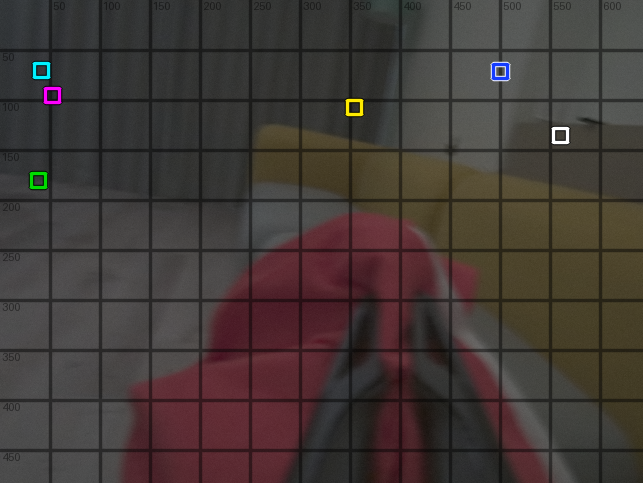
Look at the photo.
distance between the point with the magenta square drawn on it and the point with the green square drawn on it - 0.6 metres
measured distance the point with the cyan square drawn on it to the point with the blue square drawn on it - 2.9 metres
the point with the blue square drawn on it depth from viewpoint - 1.9 metres
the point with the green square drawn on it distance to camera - 3.3 metres
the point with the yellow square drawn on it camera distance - 3.6 metres
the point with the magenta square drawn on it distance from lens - 3.3 metres
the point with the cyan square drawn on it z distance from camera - 3.2 metres
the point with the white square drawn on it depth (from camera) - 1.5 metres
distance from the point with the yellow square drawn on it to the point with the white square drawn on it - 2.3 metres
